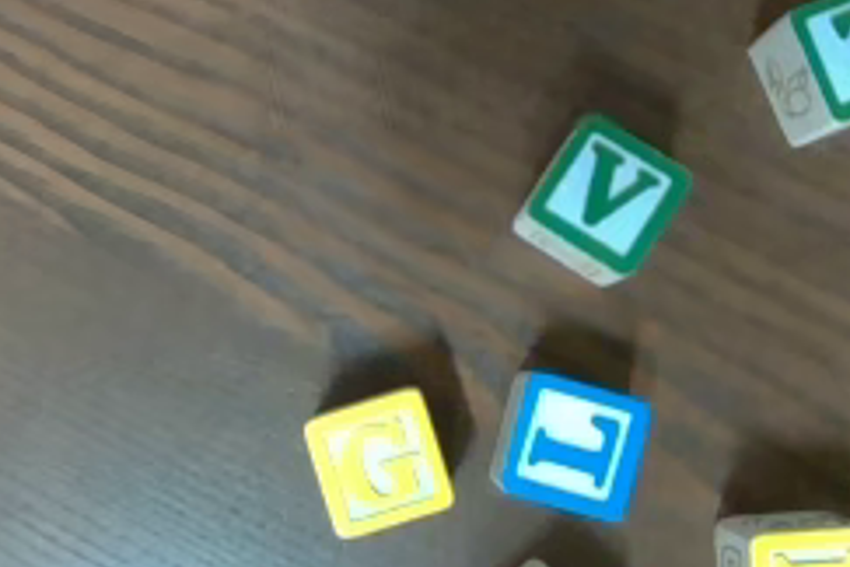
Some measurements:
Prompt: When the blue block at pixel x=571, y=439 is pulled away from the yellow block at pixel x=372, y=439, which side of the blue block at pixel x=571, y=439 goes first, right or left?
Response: right

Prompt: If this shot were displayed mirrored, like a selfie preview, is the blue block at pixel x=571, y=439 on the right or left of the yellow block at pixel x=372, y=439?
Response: left

